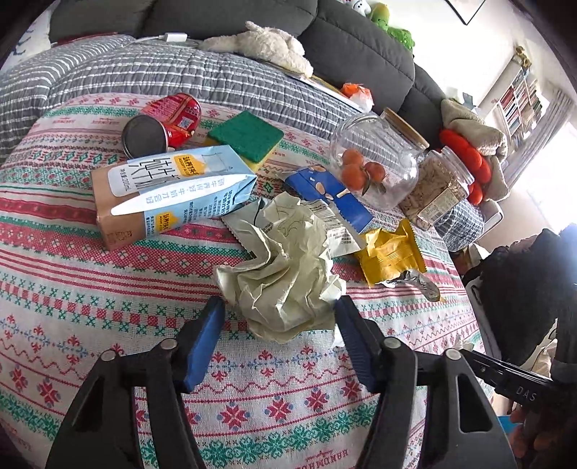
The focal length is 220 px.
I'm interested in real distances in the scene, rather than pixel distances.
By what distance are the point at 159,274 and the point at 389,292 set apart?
0.213 metres

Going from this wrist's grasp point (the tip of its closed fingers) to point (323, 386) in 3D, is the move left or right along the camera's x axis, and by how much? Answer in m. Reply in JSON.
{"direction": "right", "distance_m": 0.029}

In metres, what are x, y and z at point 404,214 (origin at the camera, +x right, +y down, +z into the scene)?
(0.224, -0.052, 0.363)

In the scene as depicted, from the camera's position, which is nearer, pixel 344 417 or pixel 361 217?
pixel 344 417

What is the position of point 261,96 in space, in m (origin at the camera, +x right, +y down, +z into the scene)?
(-0.034, -0.238, 0.302)

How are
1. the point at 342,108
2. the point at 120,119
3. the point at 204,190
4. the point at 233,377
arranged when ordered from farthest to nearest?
the point at 342,108 > the point at 120,119 > the point at 204,190 > the point at 233,377

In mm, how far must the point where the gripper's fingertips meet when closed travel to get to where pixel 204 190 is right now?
88

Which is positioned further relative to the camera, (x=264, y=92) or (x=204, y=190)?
(x=264, y=92)

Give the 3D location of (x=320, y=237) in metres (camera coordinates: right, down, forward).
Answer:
(0.023, -0.003, 0.131)

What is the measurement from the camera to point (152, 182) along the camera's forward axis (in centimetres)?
12.2

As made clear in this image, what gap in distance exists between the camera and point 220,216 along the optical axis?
17.7 cm

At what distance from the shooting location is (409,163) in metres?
0.261

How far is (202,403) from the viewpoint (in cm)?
9.4

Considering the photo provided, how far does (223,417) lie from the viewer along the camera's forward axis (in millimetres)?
93

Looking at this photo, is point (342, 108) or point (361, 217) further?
point (342, 108)

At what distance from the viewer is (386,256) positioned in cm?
21.8

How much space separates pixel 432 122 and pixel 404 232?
1.157 m

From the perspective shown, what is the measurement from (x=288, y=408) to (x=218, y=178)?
16.3 centimetres

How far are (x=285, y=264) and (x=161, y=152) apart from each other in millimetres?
144

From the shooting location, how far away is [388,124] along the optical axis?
0.244 m

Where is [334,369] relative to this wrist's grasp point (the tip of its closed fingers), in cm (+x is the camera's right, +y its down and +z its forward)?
(3.8, 5.8, 0.9)

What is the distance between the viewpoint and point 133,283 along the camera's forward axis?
0.115m

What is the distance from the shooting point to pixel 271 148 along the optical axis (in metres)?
0.218

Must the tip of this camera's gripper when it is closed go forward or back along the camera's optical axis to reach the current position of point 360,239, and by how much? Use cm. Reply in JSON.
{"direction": "forward", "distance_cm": 6.1}

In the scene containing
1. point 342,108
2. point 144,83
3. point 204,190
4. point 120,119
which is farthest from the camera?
point 342,108

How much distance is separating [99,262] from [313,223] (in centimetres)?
14.4

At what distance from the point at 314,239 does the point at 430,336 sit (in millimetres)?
208
